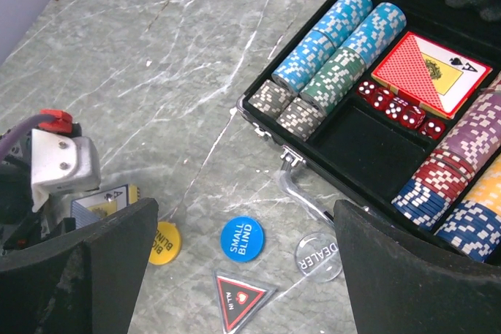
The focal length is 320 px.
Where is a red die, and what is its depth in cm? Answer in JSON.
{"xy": [367, 87], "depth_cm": 33.8}
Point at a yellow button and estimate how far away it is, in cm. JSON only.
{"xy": [167, 243], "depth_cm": 37.2}
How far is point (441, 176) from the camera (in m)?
0.272
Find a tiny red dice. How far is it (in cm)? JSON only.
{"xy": [412, 116], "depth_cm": 31.2}
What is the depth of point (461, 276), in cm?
5.9
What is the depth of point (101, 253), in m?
0.097
